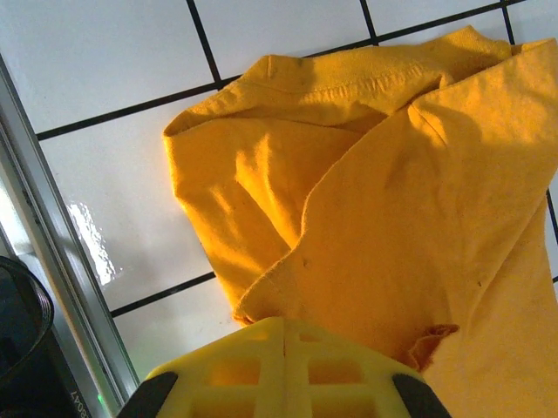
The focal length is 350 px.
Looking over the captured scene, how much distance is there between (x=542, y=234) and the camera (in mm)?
231

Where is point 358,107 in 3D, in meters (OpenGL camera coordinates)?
(0.047, 0.060, -0.200)

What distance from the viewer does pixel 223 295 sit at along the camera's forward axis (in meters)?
0.198

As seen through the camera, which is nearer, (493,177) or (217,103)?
(217,103)

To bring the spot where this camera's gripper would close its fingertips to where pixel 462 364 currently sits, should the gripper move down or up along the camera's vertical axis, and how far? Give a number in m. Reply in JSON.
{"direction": "down", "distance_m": 0.063}

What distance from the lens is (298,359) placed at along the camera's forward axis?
7.0 cm

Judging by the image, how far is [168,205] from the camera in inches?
7.41

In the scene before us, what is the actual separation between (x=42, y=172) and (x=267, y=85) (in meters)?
0.125

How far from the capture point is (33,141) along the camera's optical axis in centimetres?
17.2

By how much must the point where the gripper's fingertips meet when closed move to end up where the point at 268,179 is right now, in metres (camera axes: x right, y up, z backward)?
(-0.006, 0.051, -0.092)

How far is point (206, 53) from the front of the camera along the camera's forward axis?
7.39 inches

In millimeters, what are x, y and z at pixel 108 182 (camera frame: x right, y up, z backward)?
(-89, 15, -181)

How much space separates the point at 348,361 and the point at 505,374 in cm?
22.3

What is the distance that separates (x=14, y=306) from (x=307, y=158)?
0.169 m

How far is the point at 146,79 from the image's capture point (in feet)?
0.597

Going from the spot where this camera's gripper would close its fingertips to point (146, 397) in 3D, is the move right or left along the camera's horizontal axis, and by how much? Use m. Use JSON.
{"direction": "left", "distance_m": 0.023}

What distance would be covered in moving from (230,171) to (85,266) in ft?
0.301

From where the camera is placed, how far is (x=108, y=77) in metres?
0.178

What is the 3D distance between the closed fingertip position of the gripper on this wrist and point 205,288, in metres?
0.110

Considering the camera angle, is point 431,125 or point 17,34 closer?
point 17,34

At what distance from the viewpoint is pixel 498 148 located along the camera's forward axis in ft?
0.682

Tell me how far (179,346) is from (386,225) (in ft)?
0.449

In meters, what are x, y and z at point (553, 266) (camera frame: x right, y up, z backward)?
(0.202, -0.041, -0.250)

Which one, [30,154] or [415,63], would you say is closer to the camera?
[30,154]

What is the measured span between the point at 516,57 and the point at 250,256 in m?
0.194
